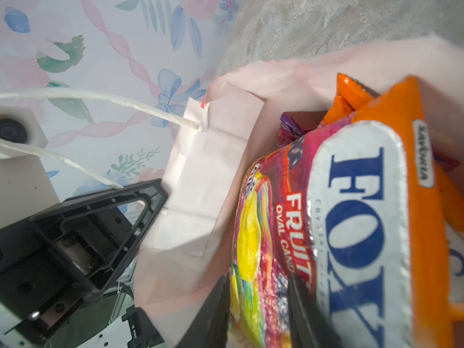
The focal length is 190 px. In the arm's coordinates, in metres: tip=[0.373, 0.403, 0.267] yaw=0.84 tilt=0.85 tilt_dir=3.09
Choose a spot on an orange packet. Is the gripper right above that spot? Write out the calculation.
Orange packet: pixel (387, 102)
Spot straight below the gripper: (256, 285)
Error right in the image ≈ 0.059 m
Error up in the image ≈ 0.069 m
Image right, in the arm's axes = (cos(yaw), sin(yaw)) = (cos(0.84), sin(0.84)) = (0.667, 0.745)
Image up, in the arm's axes = (-sin(yaw), cos(yaw)) = (-0.745, 0.667)
Move = error right × image right + error up × image up = 0.059 × (0.667, 0.745) + 0.069 × (-0.745, 0.667) = (-0.012, 0.090) m
New position = tip + move = (0.373, 0.403) + (-0.012, 0.090) = (0.361, 0.493) m
Distance to move = √((-0.012)² + 0.090²) = 0.091 m
Lined up (within 0.02 m)? 0.091 ≥ 0.02, so no
